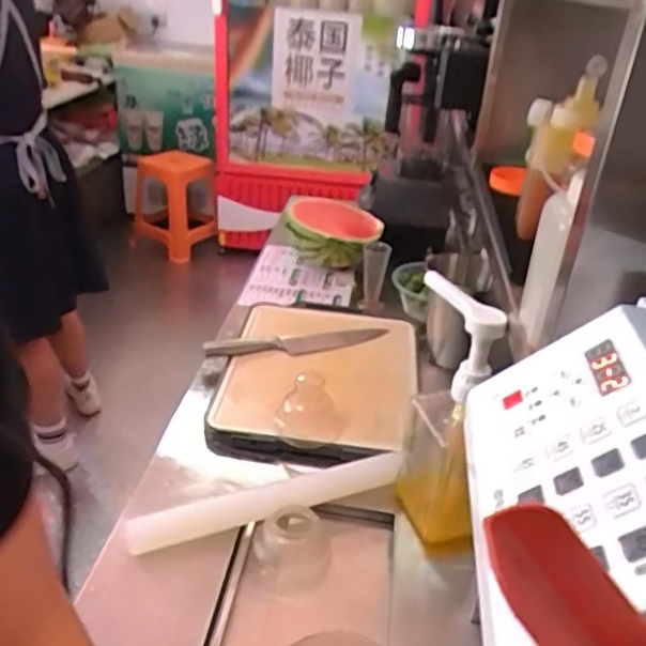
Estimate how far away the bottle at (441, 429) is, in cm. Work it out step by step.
Endpoints: (466, 292), (430, 551)
Physical size ≈ 29.4 cm
Size in the image = √((466 − 430)² + (551 − 292)²) = 261 px
Focal length ≈ 640 px
Distance = focal length × physical size / size in the image = 640 × 29.4 / 261 = 72.1 cm
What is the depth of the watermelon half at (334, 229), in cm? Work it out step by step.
Endpoints: (285, 225), (383, 225)
Physical size ≈ 20.4 cm
Size in the image = 383 − 285 = 98 px
Distance = focal length × physical size / size in the image = 640 × 20.4 / 98 = 133.2 cm
